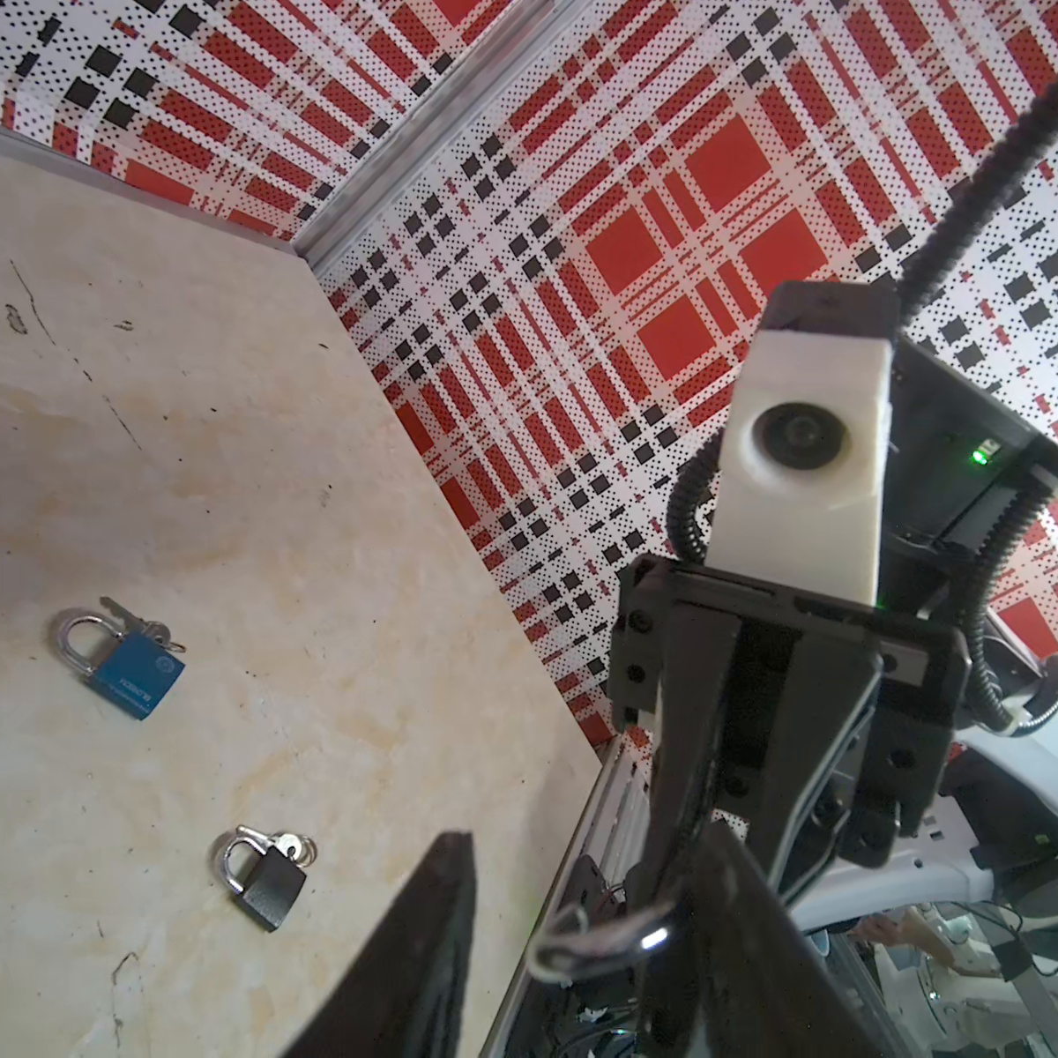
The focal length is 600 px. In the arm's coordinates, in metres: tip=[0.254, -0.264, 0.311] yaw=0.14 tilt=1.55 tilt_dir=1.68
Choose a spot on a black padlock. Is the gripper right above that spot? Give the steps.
Black padlock: pixel (268, 890)
Where the gripper would land: left of the image
Offset right in the image: about 0.078 m
Offset up in the image: about 0.145 m
Image right, in the arm's axes = (cos(yaw), sin(yaw)) = (cos(0.14), sin(0.14)) = (0.990, 0.140)
Image up, in the arm's axes = (-sin(yaw), cos(yaw)) = (-0.140, 0.990)
Move = offset right * image right + offset up * image up = 0.078 * (0.990, 0.140) + 0.145 * (-0.140, 0.990) = (0.057, 0.154) m
Target = tip + move = (0.254, -0.264) + (0.057, 0.154) = (0.311, -0.110) m
Distance to move = sqrt(0.057^2 + 0.154^2) = 0.164 m
Lined up (within 0.02 m)? 0.164 >= 0.02, so no
